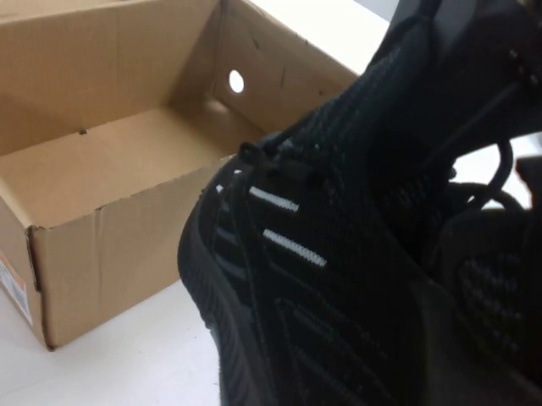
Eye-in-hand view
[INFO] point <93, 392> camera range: 34.7 centimeters
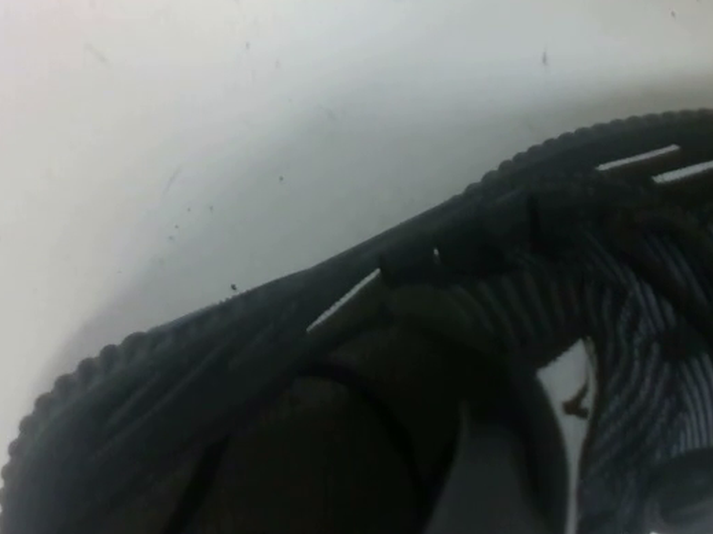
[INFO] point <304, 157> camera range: 24.7 centimeters
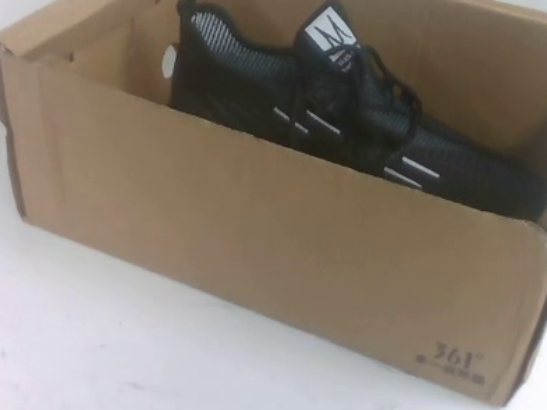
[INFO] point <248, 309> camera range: 50.0 centimeters
